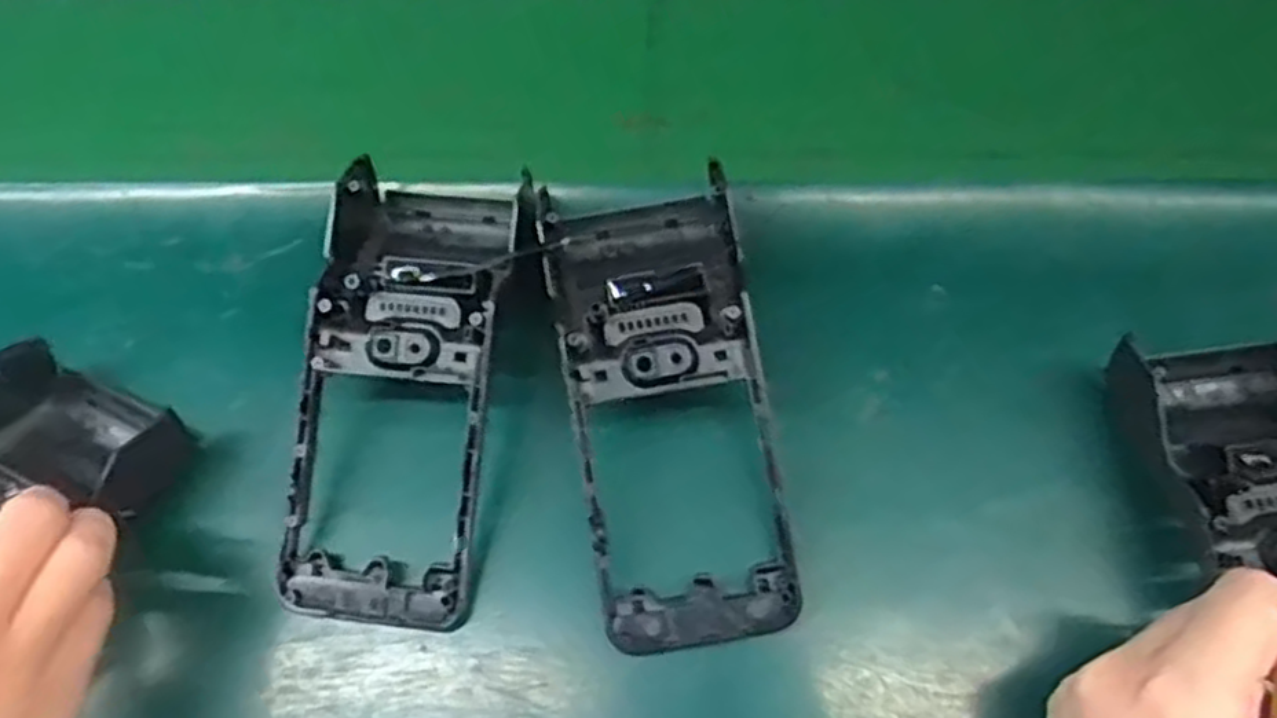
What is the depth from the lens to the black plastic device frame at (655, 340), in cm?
36.9
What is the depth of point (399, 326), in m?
0.354
